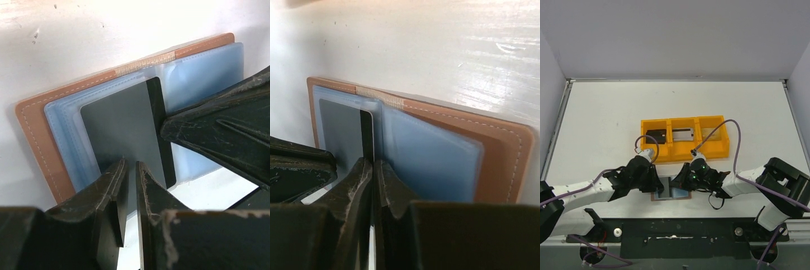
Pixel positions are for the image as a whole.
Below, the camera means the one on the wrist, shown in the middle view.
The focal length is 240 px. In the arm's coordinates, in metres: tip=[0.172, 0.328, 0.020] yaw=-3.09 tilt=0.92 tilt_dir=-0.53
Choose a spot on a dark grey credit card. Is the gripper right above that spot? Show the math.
Dark grey credit card: at (340, 129)
Going straight down, the gripper lands at: (373, 163)
Gap right in the picture ≈ -0.037 m
Gap up in the picture ≈ 0.010 m
Picture right, in the arm's axes = (cos(yaw), sin(yaw)) = (cos(-3.09), sin(-3.09)) = (-0.999, -0.052)
Picture up, in the arm's axes = (-sin(yaw), cos(yaw)) = (0.052, -0.999)
Move = gap right · picture right + gap up · picture up = -0.037 · (-0.999, -0.052) + 0.010 · (0.052, -0.999) = (0.037, -0.008) m
New position = tip + move = (0.172, 0.328) + (0.037, -0.008) = (0.209, 0.320) m
Distance to move = √(0.037² + (-0.008)²) = 0.038 m
Lined up (within 0.02 m)? 0.038 ≥ 0.02, so no
